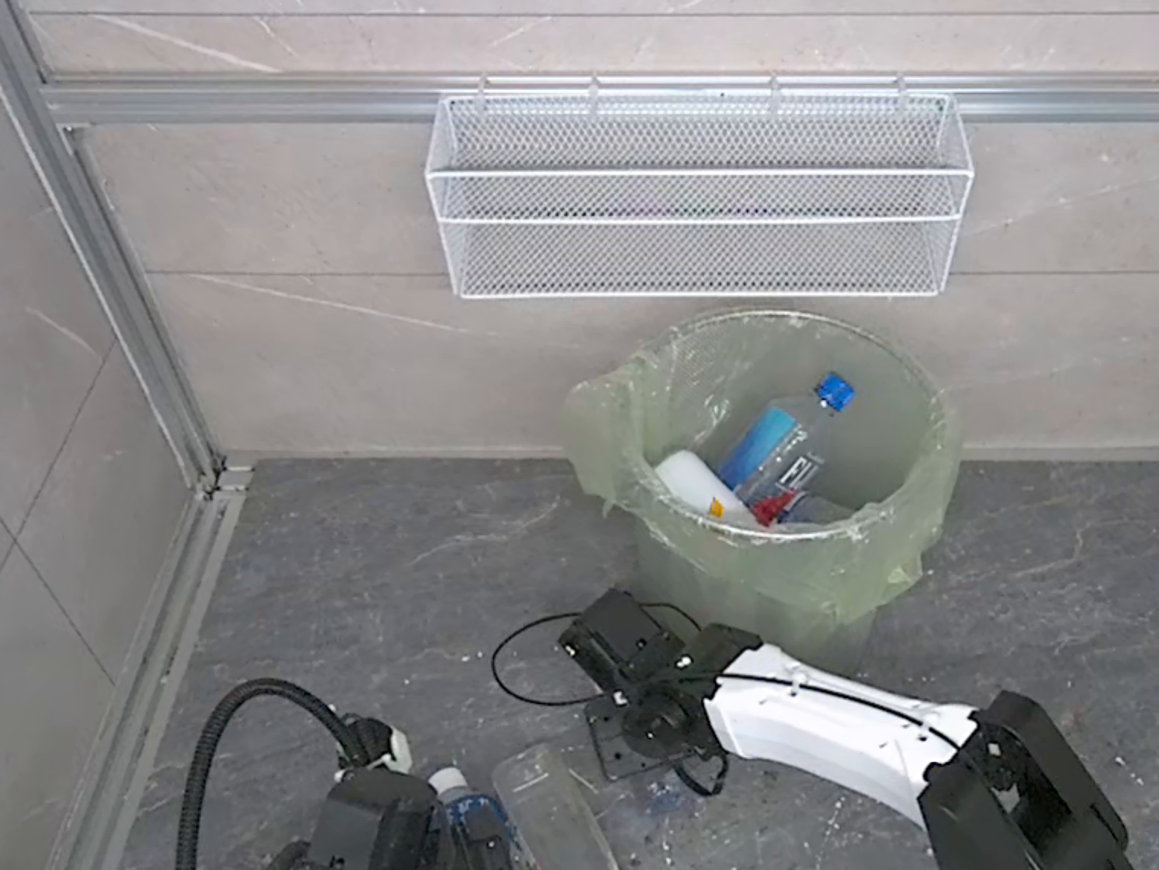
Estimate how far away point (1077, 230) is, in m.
1.044
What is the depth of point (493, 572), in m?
1.134
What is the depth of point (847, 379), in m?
0.963
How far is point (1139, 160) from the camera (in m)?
0.995
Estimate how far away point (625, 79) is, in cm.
92.0
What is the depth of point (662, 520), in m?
0.812
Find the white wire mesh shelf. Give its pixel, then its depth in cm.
(528, 210), 95.2 cm
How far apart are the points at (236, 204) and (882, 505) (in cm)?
66.4
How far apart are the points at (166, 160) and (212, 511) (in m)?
0.385
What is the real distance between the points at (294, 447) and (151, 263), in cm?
24.9
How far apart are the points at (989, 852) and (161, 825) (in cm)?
73.0
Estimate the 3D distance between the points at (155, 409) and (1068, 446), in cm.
99.3
